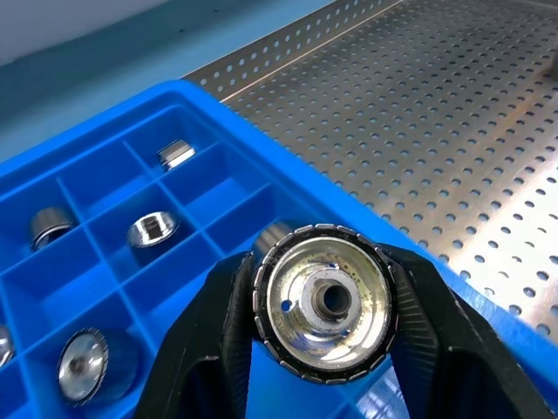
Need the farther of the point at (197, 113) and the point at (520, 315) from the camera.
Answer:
The point at (197, 113)
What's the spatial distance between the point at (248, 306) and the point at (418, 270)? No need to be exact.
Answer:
0.04 metres
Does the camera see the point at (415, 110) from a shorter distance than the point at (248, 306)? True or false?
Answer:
False
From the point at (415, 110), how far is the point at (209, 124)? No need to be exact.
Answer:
0.19 metres
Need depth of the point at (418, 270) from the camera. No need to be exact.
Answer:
0.08 metres
